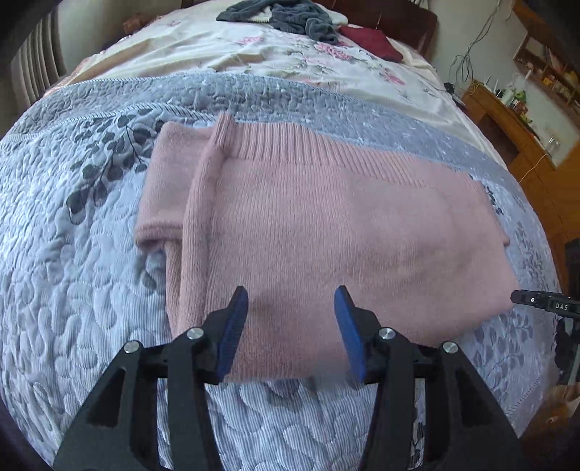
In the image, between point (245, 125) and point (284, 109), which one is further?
point (284, 109)

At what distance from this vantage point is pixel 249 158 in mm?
206

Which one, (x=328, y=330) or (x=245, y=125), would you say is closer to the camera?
(x=328, y=330)

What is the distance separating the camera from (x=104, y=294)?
0.119 meters

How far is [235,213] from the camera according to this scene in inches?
6.66

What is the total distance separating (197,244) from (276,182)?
92 millimetres

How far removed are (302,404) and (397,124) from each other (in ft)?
1.645

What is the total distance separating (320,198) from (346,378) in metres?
0.154

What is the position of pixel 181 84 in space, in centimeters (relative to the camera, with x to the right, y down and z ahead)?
(-17.0, -23.7, 25.4)

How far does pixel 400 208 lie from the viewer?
0.222 metres

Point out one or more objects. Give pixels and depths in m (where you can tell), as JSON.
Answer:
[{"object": "crumpled dark grey garment", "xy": [286, 14]}, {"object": "wooden cabinet", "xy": [507, 123]}, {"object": "dark wooden headboard", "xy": [409, 18]}, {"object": "maroon cloth", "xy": [373, 40]}, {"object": "cream floral sheet", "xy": [290, 61], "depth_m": 0.452}, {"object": "grey quilted bedspread", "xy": [72, 290]}]

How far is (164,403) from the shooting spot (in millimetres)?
95

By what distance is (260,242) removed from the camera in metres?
0.163

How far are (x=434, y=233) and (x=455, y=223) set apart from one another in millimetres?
68

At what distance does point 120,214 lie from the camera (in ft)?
0.515

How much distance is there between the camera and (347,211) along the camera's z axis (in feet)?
0.652

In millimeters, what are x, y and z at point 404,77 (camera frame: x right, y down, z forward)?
(465, -661, 649)

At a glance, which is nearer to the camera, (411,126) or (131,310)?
(131,310)
